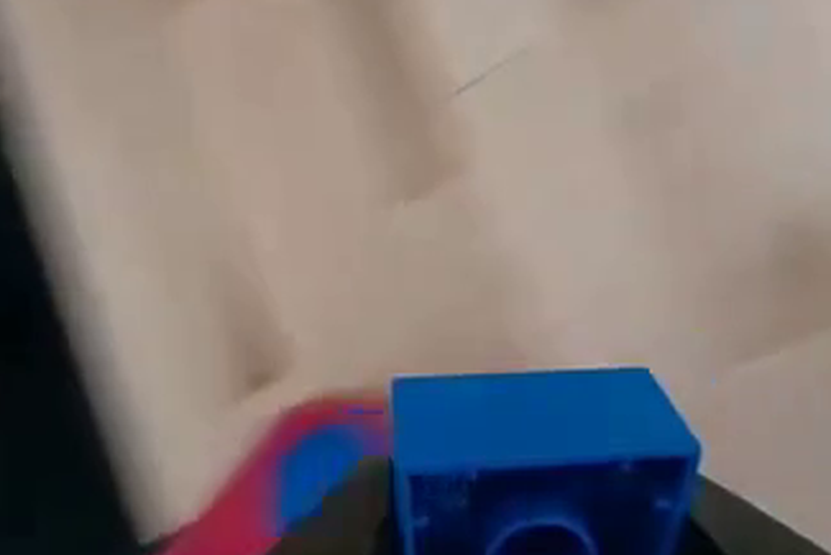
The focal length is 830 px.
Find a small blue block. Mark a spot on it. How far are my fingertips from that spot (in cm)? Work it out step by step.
Where the fingertips would meet: at (530, 488), depth: about 10.9 cm
Small blue block: at (543, 456), depth: about 8.2 cm
Ahead = object depth - fingertip depth = 8.2 - 10.9 = -2.7 cm
Right of the fingertips: about -0.1 cm
Down from the fingertips: about -0.8 cm
Total distance = sqrt(ahead^2 + right^2 + down^2) = sqrt((-2.7)^2 + (-0.1)^2 + (-0.8)^2) = 2.8 cm
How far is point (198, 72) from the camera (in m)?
0.278
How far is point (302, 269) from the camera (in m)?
0.265
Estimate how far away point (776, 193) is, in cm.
19.0
